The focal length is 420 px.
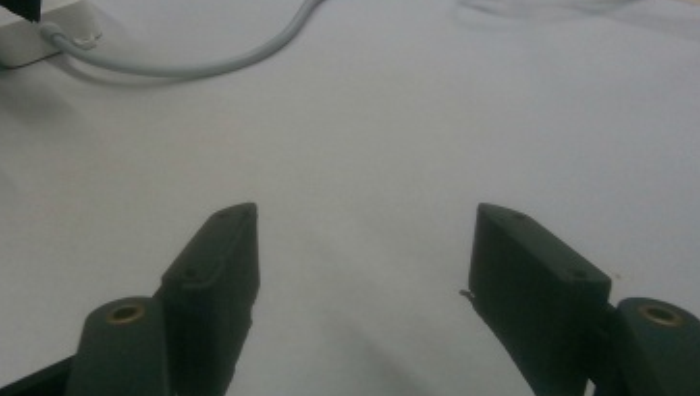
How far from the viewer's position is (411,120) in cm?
23.3

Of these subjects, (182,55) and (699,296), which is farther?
(182,55)

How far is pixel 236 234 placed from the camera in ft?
0.27

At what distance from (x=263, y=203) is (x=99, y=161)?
9.5 cm

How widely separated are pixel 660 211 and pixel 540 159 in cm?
5.4

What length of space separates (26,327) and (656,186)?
27.6 centimetres

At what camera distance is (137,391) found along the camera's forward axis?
50mm

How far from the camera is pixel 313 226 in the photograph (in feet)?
0.60

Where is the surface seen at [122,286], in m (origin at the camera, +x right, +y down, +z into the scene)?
(-0.092, 0.036, 0.163)

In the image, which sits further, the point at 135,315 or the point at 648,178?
the point at 648,178

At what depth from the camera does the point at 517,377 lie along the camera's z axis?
0.14 meters

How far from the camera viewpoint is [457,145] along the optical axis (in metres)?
0.22

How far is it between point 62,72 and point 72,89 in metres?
0.03

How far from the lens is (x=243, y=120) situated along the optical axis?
23.3 centimetres

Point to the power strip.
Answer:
[27,26]

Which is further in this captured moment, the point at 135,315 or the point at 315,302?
the point at 315,302

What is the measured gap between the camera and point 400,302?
16.1 centimetres

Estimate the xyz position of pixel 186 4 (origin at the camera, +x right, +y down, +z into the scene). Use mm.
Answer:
(-132, -155, 331)
